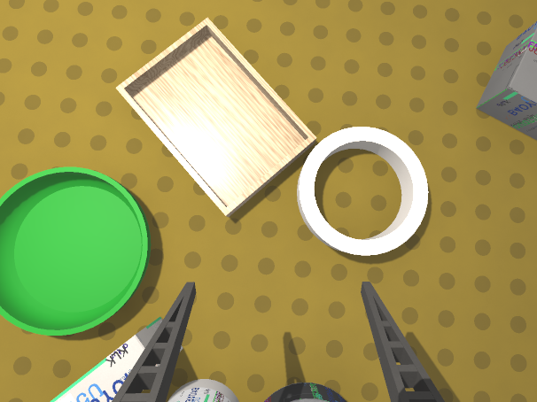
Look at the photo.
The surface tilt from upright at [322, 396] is 0 degrees.
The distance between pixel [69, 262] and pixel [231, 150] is 0.153 metres.
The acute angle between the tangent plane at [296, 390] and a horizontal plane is 90 degrees.
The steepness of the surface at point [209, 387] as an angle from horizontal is 90 degrees.
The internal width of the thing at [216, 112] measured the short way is 0.084 metres.
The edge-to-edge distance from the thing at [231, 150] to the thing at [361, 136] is 0.005 metres.
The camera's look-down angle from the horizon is 84 degrees.
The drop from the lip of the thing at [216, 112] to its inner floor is 0.014 metres.
